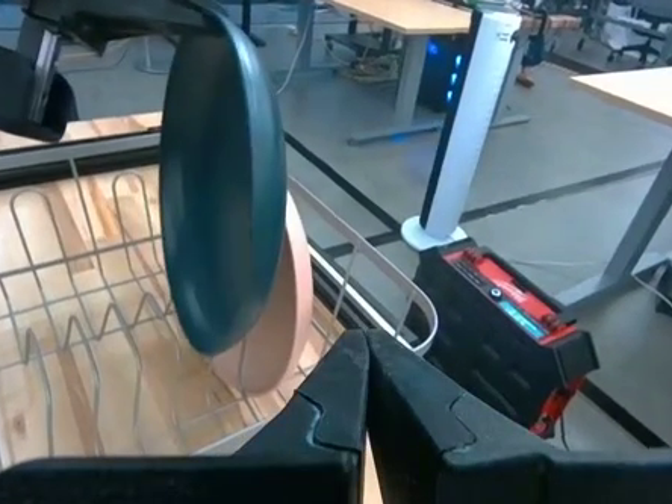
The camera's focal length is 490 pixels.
Input: Sliding the camera sideways to get the dark teal plate at (221, 133) out of the shot quickest, which way should it move, left or right?
Output: Right
Input: If you had to point to where the dark teal plate at (221, 133) is, would you point left or right of centre?
Output: Left
Input: To get the rack at (34, 362) out of the picture by the shortest sideways route, do I slide it left or right?
Output: Left
